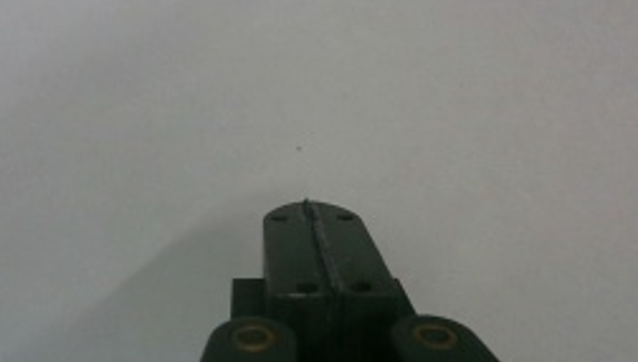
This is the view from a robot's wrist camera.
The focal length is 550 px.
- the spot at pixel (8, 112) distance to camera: 0.14 m
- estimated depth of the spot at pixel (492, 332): 0.14 m
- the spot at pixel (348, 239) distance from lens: 0.09 m
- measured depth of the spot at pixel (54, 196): 0.13 m
